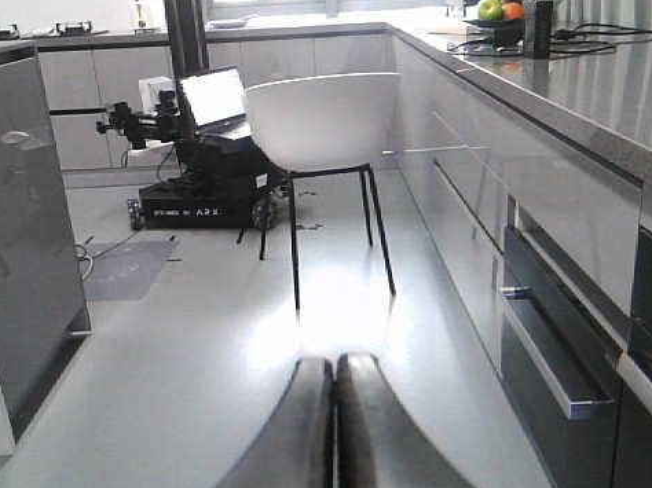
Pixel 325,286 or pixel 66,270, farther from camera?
Pixel 325,286

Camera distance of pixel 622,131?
Roughly 87 centimetres

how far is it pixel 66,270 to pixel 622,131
Roughly 174 centimetres

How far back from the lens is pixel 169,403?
Roughly 186 centimetres

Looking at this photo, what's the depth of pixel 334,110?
Roughly 226 centimetres

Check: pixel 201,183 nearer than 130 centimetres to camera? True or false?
False

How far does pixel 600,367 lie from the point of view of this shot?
Roughly 103 centimetres

